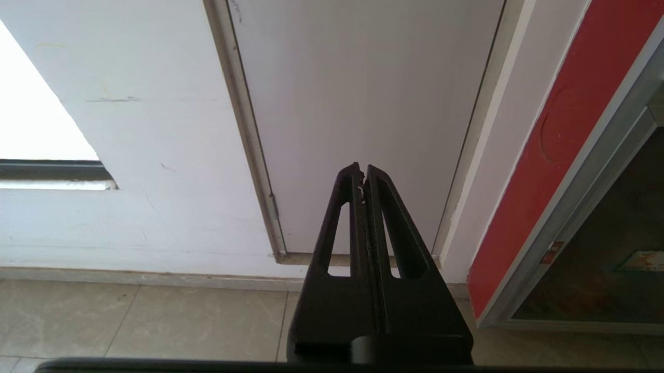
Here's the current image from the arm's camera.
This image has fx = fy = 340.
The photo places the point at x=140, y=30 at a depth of 0.654 m.
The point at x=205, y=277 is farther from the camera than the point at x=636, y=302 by 0.391 m.
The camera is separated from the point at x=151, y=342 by 1.181 m.
